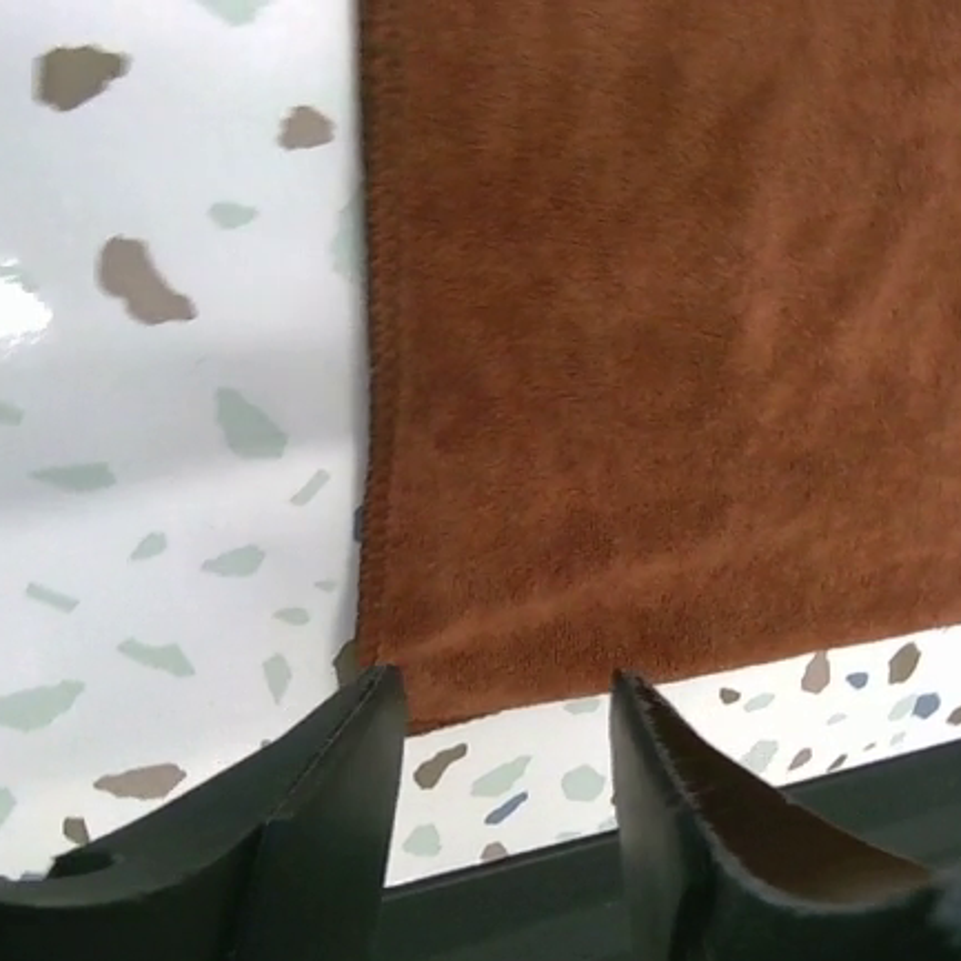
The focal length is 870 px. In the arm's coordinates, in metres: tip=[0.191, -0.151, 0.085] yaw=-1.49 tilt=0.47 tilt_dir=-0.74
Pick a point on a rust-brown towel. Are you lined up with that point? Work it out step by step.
Rust-brown towel: pixel (806, 322)
Spot straight below the gripper: (411, 503)
Error right in the picture ≈ 0.105 m
Error up in the picture ≈ 0.034 m
Picture right, in the arm's axes = (cos(yaw), sin(yaw)) = (cos(-1.49), sin(-1.49)) = (0.081, -0.997)
Picture up, in the arm's axes = (-sin(yaw), cos(yaw)) = (0.997, 0.081)
Move = error right · picture right + error up · picture up = 0.105 · (0.081, -0.997) + 0.034 · (0.997, 0.081) = (0.042, -0.102) m
New position = tip + move = (0.191, -0.151) + (0.042, -0.102) = (0.233, -0.253) m
Distance to move = √(0.042² + (-0.102)²) = 0.110 m
Lined up (within 0.02 m)? 0.110 ≥ 0.02, so no
